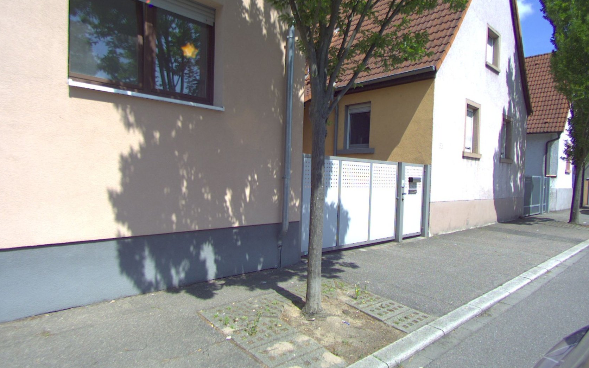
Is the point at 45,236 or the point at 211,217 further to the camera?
the point at 211,217

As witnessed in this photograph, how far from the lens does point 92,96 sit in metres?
3.46

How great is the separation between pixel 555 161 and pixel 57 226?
22.1m

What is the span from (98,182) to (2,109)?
100 centimetres

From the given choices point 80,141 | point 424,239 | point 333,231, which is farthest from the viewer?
point 424,239

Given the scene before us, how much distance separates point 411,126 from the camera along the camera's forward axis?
9.37 meters

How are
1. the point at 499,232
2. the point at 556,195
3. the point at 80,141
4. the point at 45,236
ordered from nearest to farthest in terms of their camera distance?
the point at 45,236 → the point at 80,141 → the point at 499,232 → the point at 556,195

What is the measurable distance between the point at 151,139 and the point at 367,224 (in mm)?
4766

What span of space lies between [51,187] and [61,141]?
44cm

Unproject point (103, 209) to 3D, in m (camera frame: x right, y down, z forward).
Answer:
(-2.02, 0.26, 3.57)

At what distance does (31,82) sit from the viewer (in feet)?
10.1

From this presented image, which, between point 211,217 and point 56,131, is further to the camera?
point 211,217

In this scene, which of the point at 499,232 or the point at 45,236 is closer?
the point at 45,236

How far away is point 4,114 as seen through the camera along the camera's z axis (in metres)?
2.95

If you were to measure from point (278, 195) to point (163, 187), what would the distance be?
71.3 inches

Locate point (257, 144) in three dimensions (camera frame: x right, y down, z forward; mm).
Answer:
(-537, -543, 4951)

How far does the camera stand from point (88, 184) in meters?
3.47

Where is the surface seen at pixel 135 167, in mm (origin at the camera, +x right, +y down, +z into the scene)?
(-1768, -179, 3782)

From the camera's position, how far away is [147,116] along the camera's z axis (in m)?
3.85

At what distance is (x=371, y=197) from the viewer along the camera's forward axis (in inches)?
288

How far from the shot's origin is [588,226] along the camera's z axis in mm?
12099

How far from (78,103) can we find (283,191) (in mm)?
2920

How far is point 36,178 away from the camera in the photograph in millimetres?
3150
